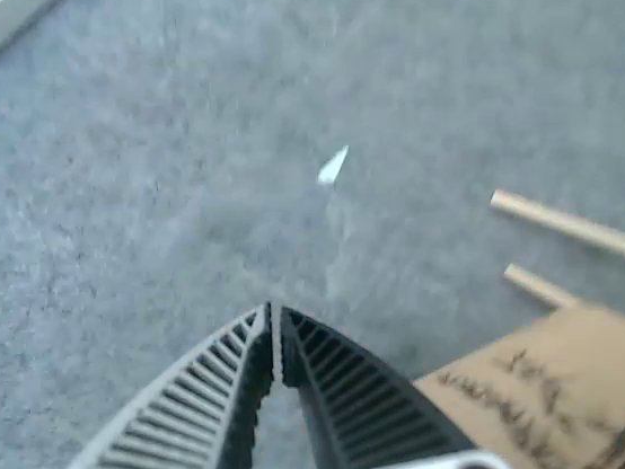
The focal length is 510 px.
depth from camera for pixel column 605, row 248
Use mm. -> Close to 221 millimeters.
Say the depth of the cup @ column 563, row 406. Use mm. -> Close to 139 millimeters.
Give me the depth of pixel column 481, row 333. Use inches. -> Close to 8.1 inches.
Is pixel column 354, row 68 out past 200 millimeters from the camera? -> yep
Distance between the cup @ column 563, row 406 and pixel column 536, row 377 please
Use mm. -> I'd say 10 millimeters.
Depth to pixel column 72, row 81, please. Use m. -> It's about 0.267 meters away.
